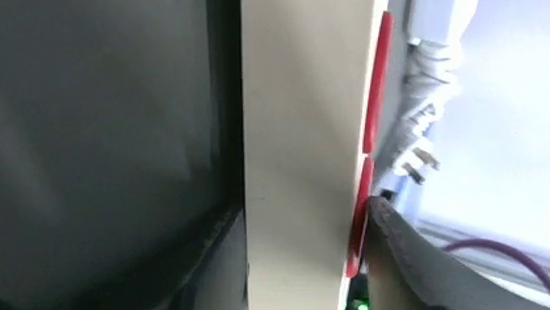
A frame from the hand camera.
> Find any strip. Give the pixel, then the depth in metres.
[298, 89], 0.115 metres
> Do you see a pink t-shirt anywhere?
No
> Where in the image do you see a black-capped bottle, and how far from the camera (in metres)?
Not in the image
